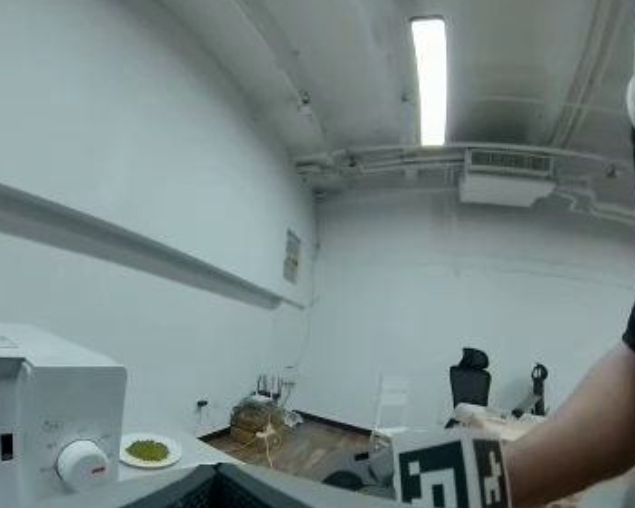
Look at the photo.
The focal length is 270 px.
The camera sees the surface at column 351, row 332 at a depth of 333.1 cm.
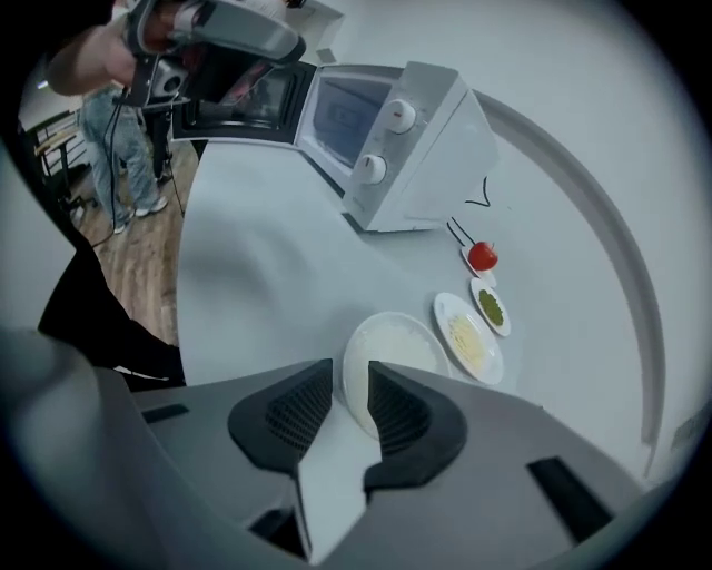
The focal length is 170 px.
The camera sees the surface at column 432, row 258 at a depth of 33.3 cm.
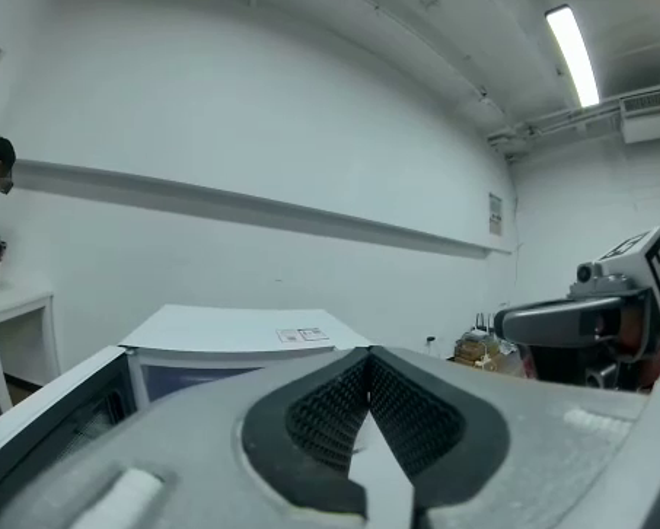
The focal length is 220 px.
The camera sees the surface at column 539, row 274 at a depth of 223.7 cm.
